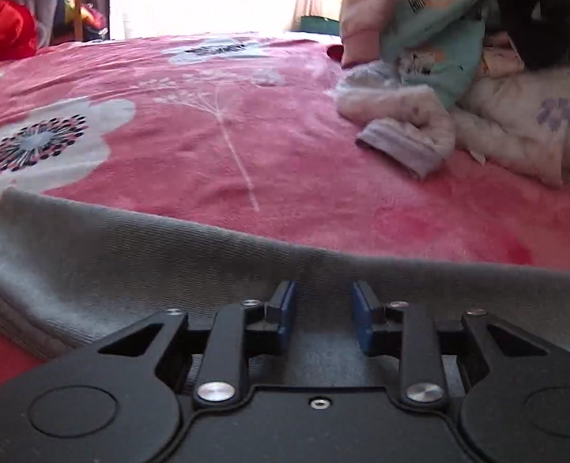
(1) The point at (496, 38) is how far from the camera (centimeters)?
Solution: 31.1 centimeters.
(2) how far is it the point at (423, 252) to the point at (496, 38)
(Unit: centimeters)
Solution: 30.9 centimeters.
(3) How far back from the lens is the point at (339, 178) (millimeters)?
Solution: 256 millimeters.
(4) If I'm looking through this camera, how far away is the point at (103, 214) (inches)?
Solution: 6.3 inches.
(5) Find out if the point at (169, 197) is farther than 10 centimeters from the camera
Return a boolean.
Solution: True
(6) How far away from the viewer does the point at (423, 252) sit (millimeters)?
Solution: 200 millimeters.
